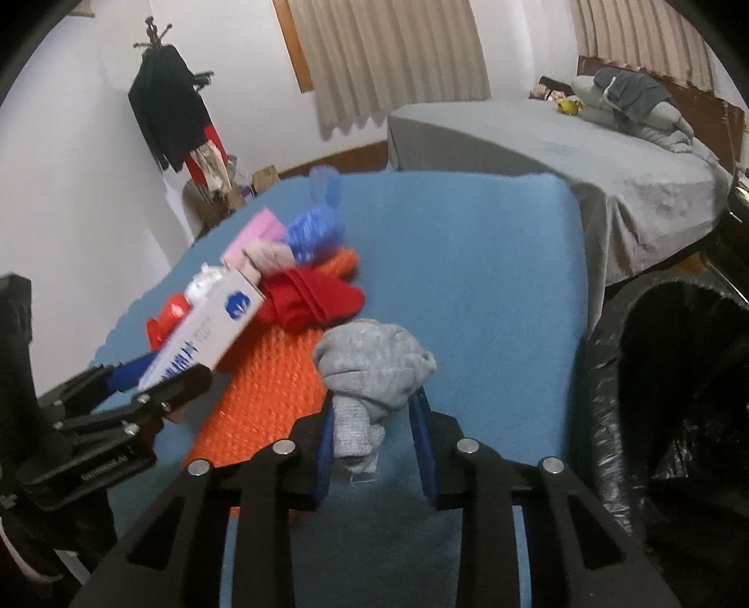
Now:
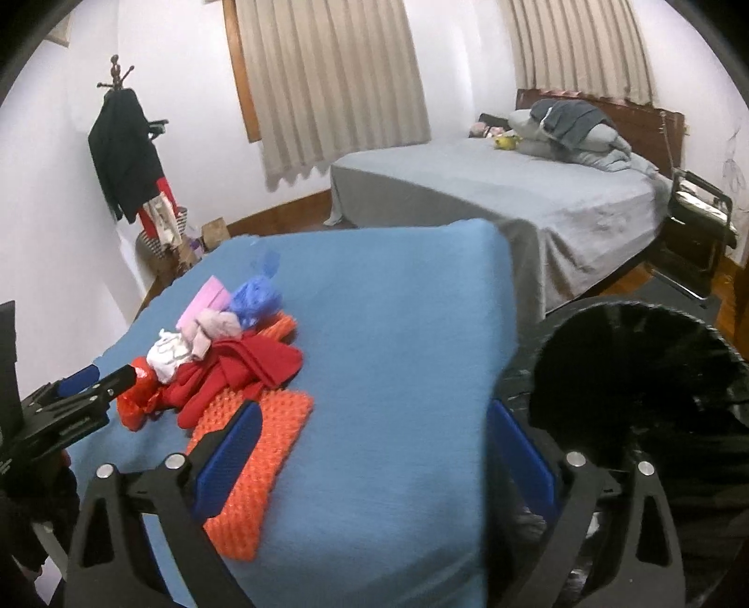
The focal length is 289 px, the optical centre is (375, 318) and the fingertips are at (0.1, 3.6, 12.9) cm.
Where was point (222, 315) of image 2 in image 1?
[274, 246]
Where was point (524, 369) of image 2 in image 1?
[614, 334]
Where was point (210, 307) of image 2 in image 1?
[261, 238]
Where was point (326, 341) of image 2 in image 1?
[390, 282]
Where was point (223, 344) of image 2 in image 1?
[274, 277]
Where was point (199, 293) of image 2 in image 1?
[248, 225]
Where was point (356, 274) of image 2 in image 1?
[424, 214]
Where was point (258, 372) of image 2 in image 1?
[313, 310]
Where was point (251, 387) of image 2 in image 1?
[302, 324]
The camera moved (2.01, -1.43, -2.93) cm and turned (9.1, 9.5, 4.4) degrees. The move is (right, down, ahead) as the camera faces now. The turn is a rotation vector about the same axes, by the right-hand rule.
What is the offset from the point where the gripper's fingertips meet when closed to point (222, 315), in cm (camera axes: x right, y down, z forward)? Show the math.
Same point in image 1: (274, 246)
Lens distortion: too large to triangulate
Estimated depth ≈ 24.6 cm
Right of the camera ≈ -14.4 cm
Down from the camera ≈ -0.3 cm
From the fingertips = (right, down, depth) − fingertips = (-14.4, -0.3, 24.6) − (0.1, 3.6, 12.9) = (-14.5, -3.9, 11.7) cm
Between the fingers? no
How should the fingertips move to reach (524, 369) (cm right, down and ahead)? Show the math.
Same point in image 1: (614, 334)
Lens distortion: too large to triangulate
Estimated depth ≈ 19.1 cm
Right of the camera ≈ 11.1 cm
Down from the camera ≈ 3.8 cm
From the fingertips = (right, down, depth) − fingertips = (11.1, 3.8, 19.1) − (0.1, 3.6, 12.9) = (11.0, 0.2, 6.2) cm
Between the fingers? no
